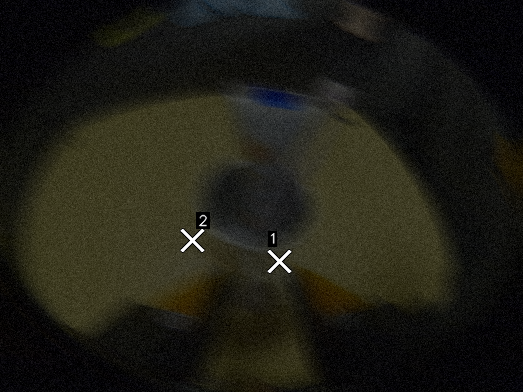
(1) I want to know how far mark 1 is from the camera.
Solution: 8 inches.
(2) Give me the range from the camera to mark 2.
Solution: Maybe 8 inches.
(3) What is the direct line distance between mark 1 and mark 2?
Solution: Around 4 inches, point to point.
